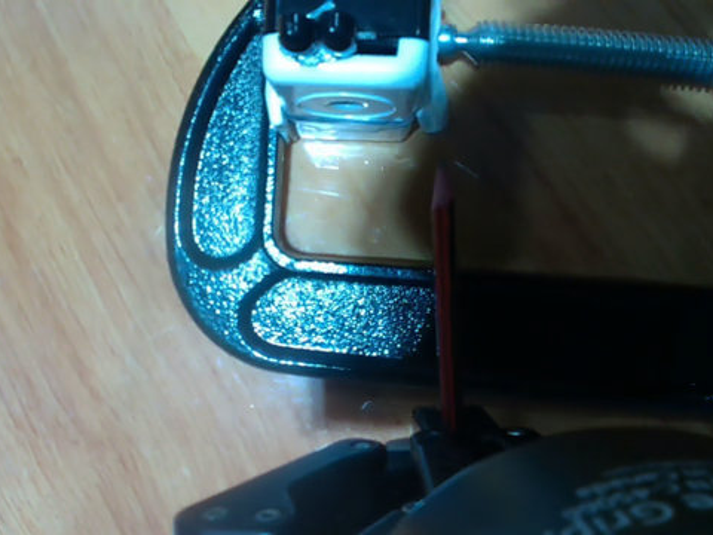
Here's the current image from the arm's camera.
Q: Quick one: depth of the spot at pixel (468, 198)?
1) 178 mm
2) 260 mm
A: 2)
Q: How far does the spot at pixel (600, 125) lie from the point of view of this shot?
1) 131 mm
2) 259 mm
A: 2)
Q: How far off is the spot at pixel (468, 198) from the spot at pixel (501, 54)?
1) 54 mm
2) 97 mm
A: 1)
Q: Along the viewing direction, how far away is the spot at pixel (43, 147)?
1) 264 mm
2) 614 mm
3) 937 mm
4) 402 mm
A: 1)
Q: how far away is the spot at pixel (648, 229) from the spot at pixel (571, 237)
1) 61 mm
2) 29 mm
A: 2)
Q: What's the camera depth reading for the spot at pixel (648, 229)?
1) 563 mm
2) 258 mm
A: 2)
